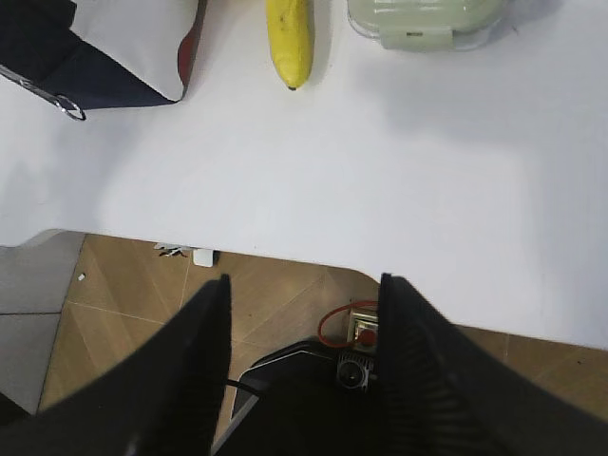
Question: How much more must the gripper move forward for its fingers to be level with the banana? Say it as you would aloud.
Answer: twenty-seven centimetres

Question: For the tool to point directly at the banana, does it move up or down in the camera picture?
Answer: up

